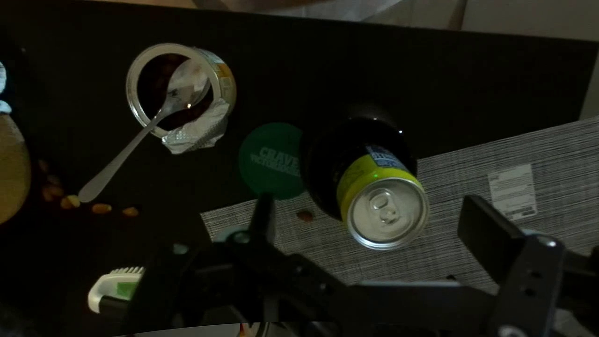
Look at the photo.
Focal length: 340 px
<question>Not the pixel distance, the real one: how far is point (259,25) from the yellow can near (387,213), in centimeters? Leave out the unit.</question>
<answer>23.6</answer>
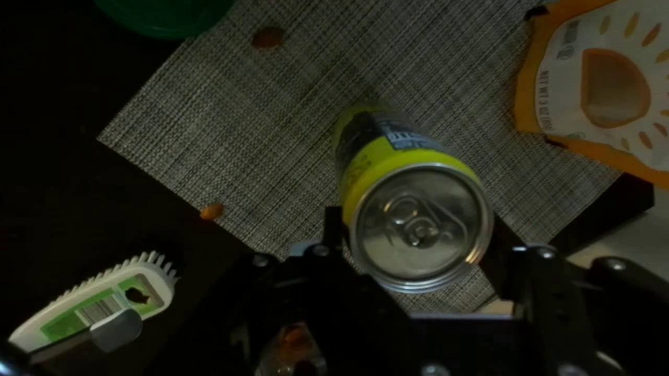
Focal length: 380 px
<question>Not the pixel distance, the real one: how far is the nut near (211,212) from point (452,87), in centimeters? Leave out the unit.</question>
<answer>19.9</answer>
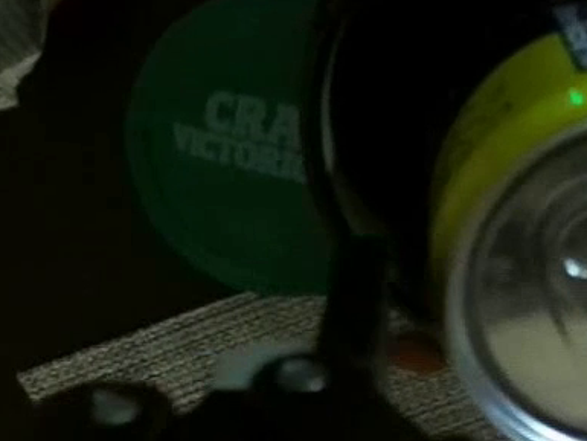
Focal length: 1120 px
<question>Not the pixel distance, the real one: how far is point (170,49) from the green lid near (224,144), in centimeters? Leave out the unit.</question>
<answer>3.1</answer>
